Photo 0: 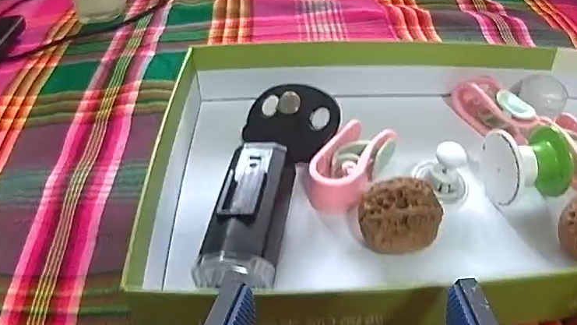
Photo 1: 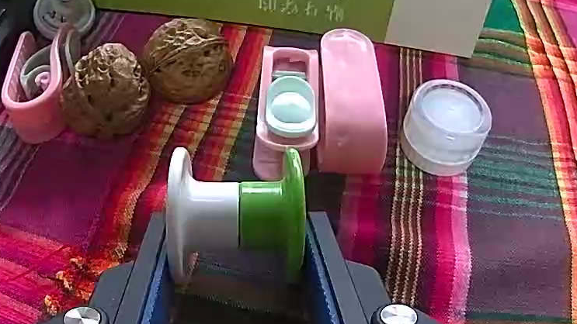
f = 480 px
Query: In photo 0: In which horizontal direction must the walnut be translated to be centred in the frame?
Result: left
